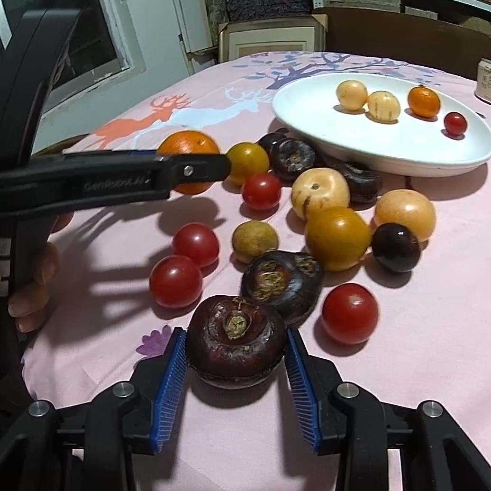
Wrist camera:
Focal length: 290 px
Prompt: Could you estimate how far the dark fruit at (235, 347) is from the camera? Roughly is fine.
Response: 11 cm

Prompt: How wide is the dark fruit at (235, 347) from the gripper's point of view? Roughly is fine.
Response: 4 cm

